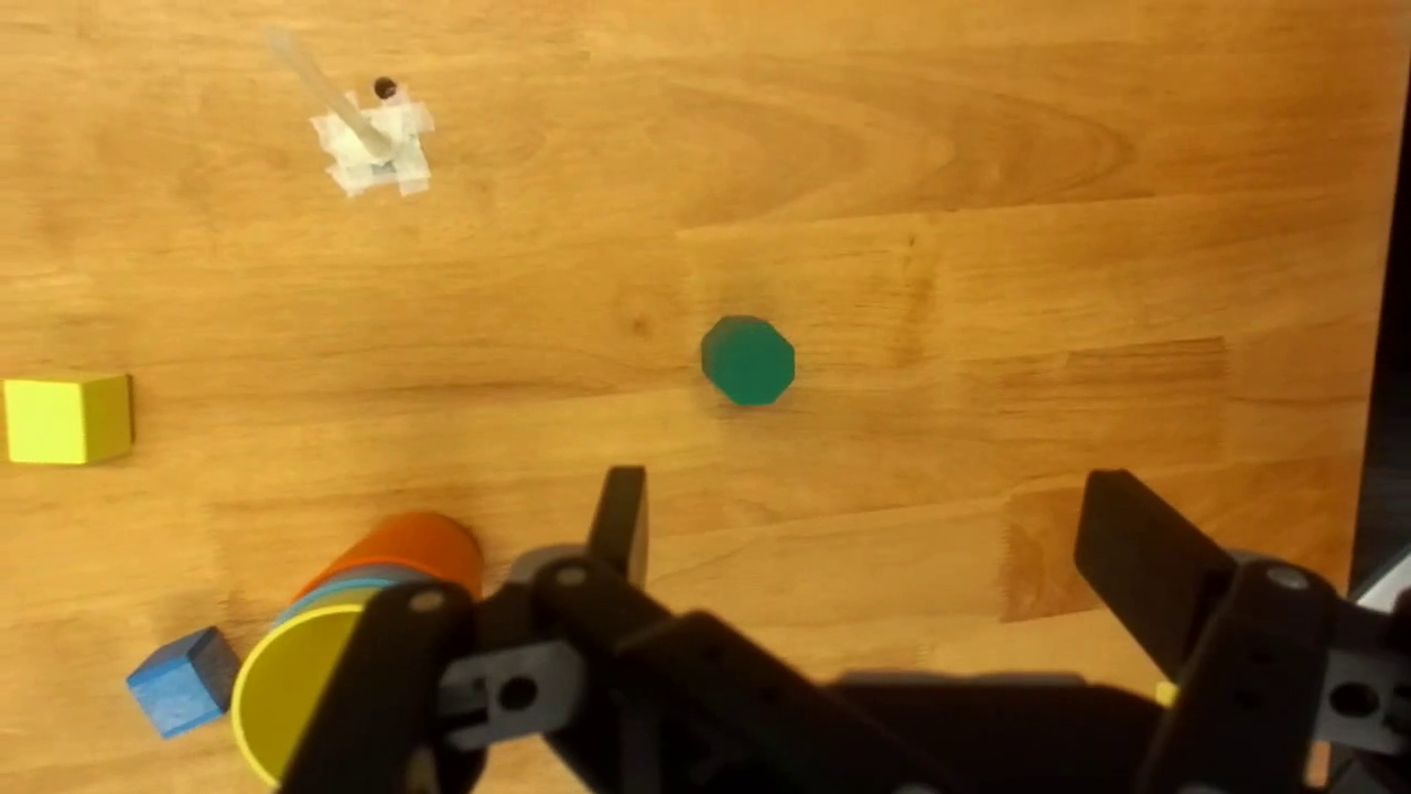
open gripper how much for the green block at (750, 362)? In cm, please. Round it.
Approximately 4 cm.
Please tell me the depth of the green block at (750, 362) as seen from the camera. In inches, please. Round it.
Approximately 14 in.
